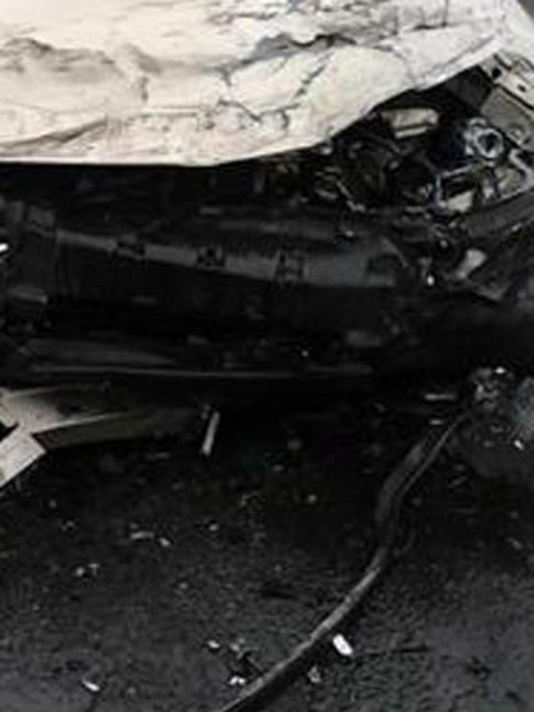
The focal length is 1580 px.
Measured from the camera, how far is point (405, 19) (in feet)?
11.0

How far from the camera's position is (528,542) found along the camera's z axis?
3.55 meters

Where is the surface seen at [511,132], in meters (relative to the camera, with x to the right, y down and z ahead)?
(0.55, -0.50, 3.56)

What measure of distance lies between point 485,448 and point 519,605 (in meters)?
0.73

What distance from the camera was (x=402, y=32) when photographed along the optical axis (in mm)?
3306

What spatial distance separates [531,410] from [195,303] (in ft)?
4.78

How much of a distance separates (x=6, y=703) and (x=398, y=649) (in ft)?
2.49

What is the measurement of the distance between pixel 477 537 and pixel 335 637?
1.88 feet

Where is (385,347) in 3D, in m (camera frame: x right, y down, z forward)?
(0.24, -0.02, 3.23)

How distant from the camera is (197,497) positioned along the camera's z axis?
11.8ft

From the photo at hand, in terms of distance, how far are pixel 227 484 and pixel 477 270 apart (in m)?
0.81

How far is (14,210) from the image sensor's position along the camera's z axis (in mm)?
3010

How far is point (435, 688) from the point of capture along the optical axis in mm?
3009

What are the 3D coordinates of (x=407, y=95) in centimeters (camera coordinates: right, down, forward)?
(30, -56, 337)

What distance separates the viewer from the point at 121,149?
2975mm

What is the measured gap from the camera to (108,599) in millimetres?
3198

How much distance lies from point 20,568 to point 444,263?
1.07 meters

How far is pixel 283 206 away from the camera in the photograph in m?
3.11
